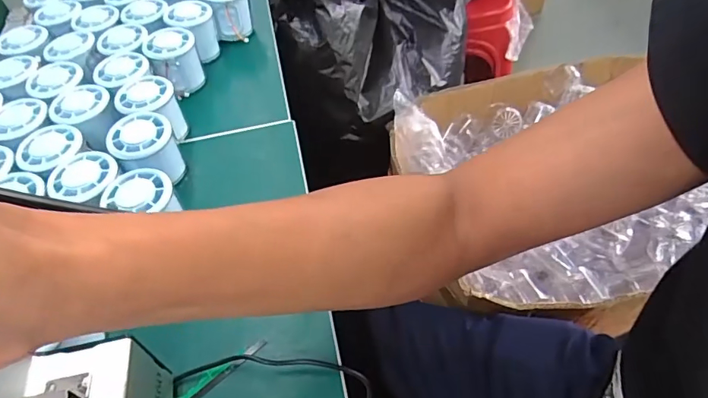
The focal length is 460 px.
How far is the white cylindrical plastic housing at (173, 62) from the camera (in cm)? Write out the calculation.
Endpoints: (158, 29), (196, 91)
True size ≈ 8.5 cm
Apparent size = sqrt((196 - 158)^2 + (91 - 29)^2) = 73 px
Depth = focal length * true size / apparent size = 460 * 8.5 / 73 = 53.6 cm
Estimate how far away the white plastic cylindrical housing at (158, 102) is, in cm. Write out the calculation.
Endpoints: (114, 96), (188, 131)
True size ≈ 8.5 cm
Apparent size = sqrt((188 - 114)^2 + (131 - 96)^2) = 82 px
Depth = focal length * true size / apparent size = 460 * 8.5 / 82 = 47.7 cm
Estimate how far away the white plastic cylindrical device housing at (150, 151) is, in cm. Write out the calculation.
Endpoints: (106, 148), (179, 148)
True size ≈ 7.0 cm
Apparent size = 179 - 106 = 73 px
Depth = focal length * true size / apparent size = 460 * 7.0 / 73 = 44.1 cm
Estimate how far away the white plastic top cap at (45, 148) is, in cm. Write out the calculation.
Endpoints: (18, 167), (78, 129)
True size ≈ 6.5 cm
Apparent size = sqrt((78 - 18)^2 + (167 - 129)^2) = 71 px
Depth = focal length * true size / apparent size = 460 * 6.5 / 71 = 42.1 cm
